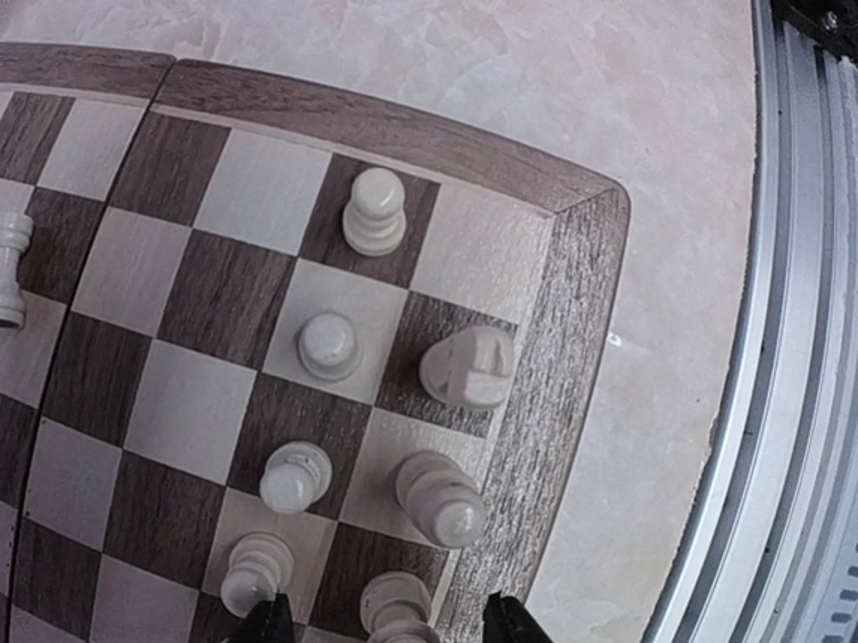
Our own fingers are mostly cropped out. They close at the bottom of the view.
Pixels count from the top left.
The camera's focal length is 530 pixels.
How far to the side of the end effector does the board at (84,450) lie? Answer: left 81 millimetres
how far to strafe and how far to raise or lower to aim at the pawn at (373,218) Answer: left 3 millimetres and up 66 millimetres
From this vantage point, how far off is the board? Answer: about 127 millimetres
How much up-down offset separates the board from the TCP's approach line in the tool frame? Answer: up 9 millimetres
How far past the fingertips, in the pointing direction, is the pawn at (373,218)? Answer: about 51 millimetres
